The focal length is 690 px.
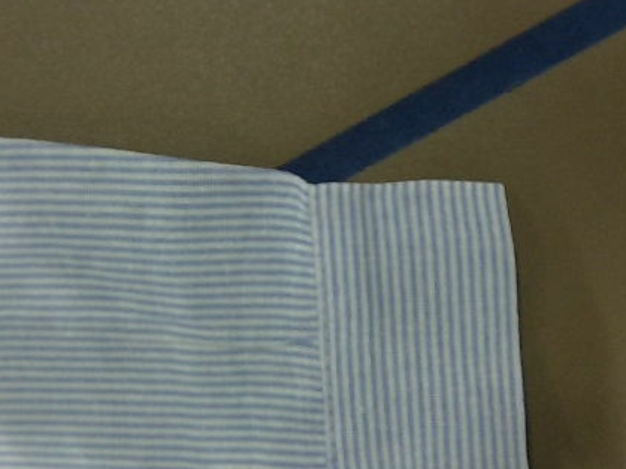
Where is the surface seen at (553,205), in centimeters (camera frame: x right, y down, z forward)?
(5.4, -0.7, 15.5)

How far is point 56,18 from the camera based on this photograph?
16.2 centimetres

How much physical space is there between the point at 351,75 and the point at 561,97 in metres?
0.047

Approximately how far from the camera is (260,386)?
161mm

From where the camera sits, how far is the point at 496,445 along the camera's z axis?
0.513ft

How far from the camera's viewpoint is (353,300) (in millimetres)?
157

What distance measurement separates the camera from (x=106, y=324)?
164mm

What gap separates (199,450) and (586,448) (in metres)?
0.089

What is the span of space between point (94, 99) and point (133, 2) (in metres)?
0.025

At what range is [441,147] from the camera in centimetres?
15.6

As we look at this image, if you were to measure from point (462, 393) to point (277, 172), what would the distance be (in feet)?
0.213

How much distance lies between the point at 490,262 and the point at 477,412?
1.34 inches

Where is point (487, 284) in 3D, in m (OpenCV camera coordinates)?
(0.039, 0.011, 0.154)

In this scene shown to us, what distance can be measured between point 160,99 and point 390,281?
0.068 meters

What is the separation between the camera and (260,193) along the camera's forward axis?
15.7 centimetres

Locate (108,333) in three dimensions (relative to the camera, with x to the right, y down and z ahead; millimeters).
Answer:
(-48, 23, 164)

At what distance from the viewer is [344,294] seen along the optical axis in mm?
157

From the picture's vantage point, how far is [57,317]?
0.541ft
